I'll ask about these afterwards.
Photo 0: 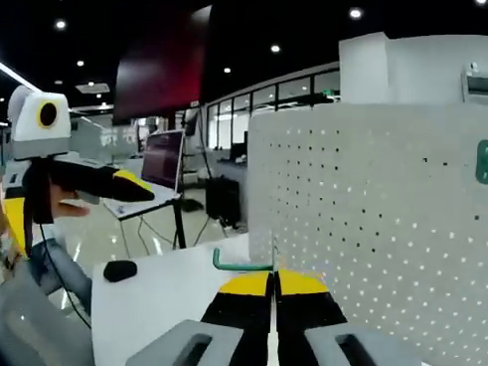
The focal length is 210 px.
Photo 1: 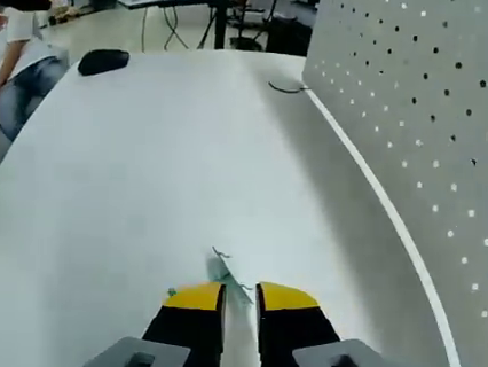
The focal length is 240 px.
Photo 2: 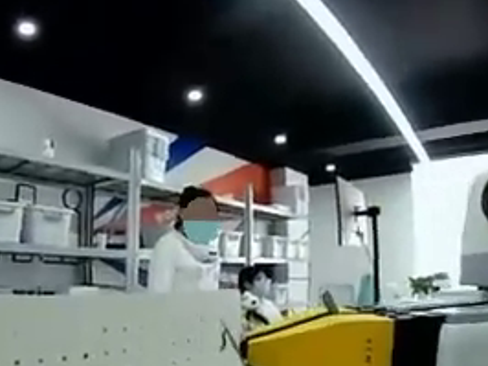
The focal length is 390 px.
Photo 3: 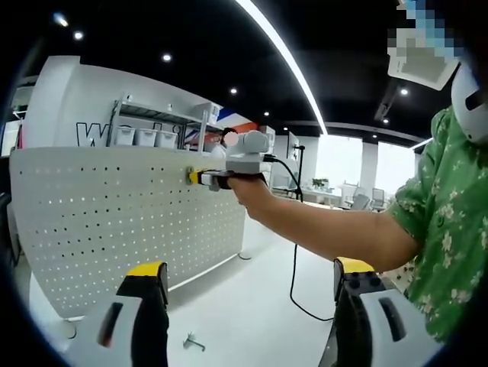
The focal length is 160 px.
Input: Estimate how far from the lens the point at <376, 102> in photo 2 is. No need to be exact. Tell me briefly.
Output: Roughly 169 inches.
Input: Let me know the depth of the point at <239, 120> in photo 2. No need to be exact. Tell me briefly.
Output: 179 inches from the camera.
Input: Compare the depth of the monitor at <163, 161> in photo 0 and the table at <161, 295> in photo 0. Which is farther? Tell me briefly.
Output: The monitor, I'd say.
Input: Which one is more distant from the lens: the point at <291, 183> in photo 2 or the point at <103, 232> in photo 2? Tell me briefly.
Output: The point at <291, 183> in photo 2.
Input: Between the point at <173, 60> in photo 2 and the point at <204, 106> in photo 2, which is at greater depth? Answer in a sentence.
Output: The point at <204, 106> in photo 2 is further away.
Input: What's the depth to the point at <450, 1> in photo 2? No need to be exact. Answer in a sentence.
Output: It's 96 inches away.
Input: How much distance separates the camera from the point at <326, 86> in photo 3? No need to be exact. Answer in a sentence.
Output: The point at <326, 86> in photo 3 sits about 100 inches away.
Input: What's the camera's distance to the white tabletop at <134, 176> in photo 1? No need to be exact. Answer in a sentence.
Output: It's about 8 inches away.
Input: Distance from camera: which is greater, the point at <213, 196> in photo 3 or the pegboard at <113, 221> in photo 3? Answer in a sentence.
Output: The point at <213, 196> in photo 3, it's more distant.
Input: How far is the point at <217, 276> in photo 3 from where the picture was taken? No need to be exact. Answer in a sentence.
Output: It's roughly 18 inches from the lens.
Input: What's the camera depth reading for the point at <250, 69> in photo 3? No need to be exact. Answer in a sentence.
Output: The depth is 97 inches.
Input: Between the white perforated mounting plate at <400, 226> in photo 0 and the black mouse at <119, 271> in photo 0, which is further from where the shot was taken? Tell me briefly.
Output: The black mouse, I'd say.
